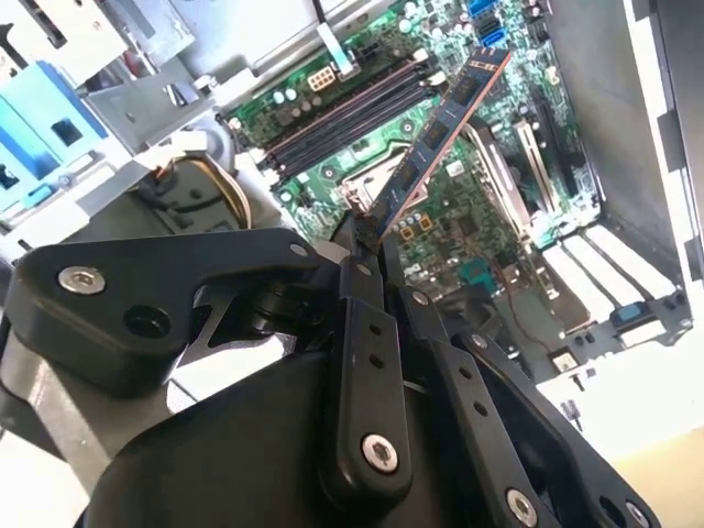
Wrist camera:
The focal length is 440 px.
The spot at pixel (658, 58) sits 191 millimeters from the camera.
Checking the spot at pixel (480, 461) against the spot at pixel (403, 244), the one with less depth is the spot at pixel (480, 461).
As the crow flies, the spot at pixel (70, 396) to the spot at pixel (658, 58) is 244 millimeters.
